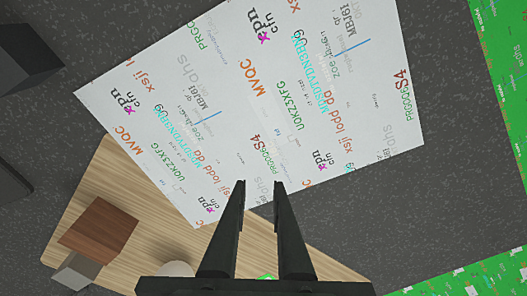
In the approach direction, what's the distance between the fingertips and the block at x=24, y=58 (millimetres)?
Answer: 88
Do I correct left or right to get aligned with the cube at x=76, y=271?
Answer: left
how far left right up down to get on the sheet of paper at x=262, y=100
Give it in millimetres.
Answer: right by 0; up by 13
